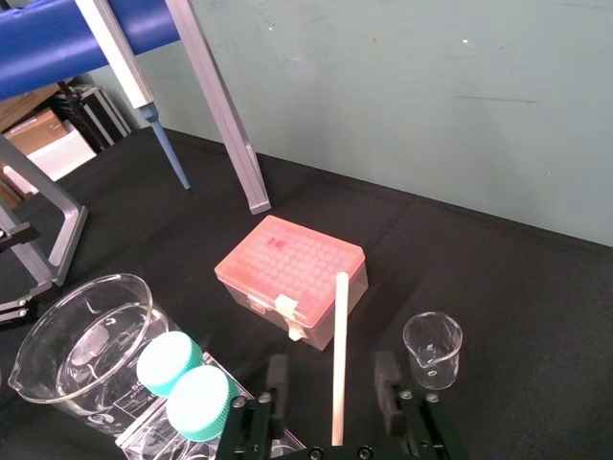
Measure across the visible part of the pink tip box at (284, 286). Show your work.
True size ≈ 9.1 cm
Endpoints: (264, 317), (321, 234)
Apparent size = sqrt((321 - 264)^2 + (317 - 234)^2) = 101 px
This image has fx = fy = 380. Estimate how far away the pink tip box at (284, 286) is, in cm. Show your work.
Depth = focal length * true size / apparent size = 380 * 9.1 / 101 = 34.2 cm
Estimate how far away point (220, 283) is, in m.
0.412
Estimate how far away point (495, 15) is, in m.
0.507
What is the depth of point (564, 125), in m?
0.546
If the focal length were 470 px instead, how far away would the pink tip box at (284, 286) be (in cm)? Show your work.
Depth = focal length * true size / apparent size = 470 * 9.1 / 101 = 42.3 cm
